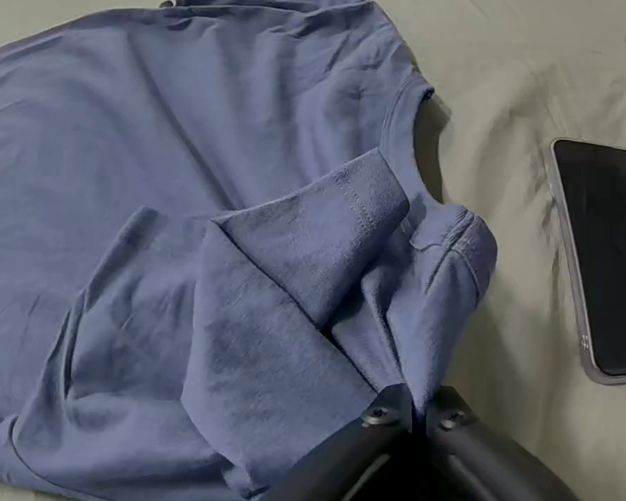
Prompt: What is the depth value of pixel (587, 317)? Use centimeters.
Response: 16.5 cm

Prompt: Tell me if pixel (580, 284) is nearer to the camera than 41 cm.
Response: yes

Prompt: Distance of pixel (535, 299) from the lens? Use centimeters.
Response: 18.0 cm

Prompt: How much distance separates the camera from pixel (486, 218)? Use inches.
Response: 8.2 in

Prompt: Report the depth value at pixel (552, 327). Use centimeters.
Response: 17.1 cm

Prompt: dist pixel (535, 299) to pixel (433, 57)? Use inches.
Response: 8.7 in

